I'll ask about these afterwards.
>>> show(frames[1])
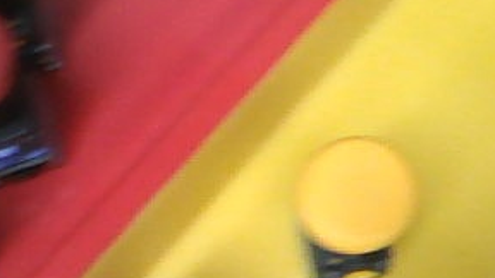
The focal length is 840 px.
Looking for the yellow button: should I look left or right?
Right.
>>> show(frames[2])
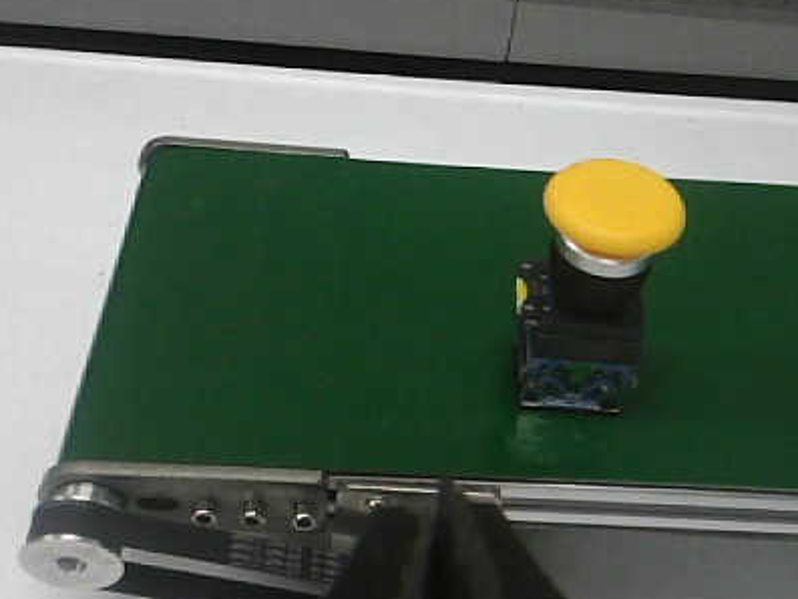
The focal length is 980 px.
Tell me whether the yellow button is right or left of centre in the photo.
Right.
